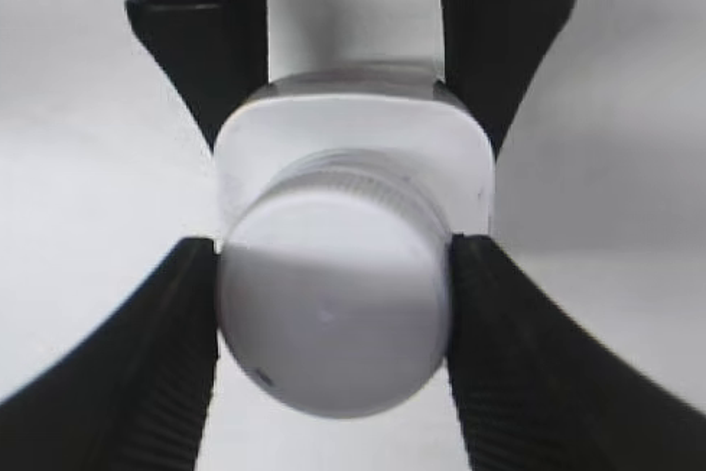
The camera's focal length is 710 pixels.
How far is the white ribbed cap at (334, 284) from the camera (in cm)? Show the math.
Physical span ≈ 3.7 cm
Edges: (218, 284), (448, 284)
Span in the image = 448 − 218 = 230 px
Distance from the camera = focal length × physical span / span in the image = 710 × 3.7 / 230 = 11.4 cm
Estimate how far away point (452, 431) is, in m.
0.238
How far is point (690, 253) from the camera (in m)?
0.227
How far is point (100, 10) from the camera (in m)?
0.236
